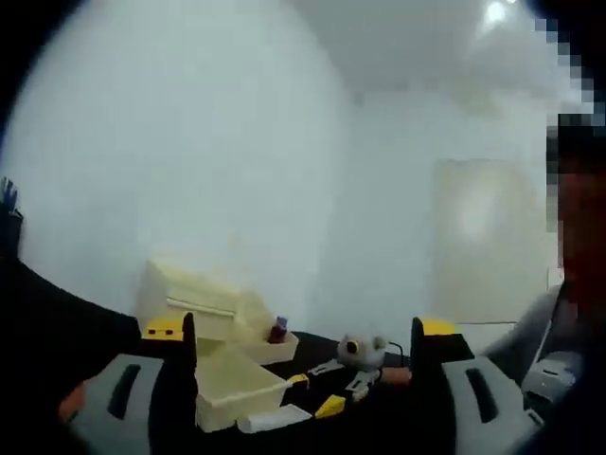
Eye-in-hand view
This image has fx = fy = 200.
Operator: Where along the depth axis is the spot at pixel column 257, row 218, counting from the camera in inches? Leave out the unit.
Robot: 25.8
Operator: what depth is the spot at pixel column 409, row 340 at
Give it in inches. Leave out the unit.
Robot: 22.6
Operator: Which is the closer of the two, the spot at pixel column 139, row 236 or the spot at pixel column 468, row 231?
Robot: spot at pixel column 139, row 236
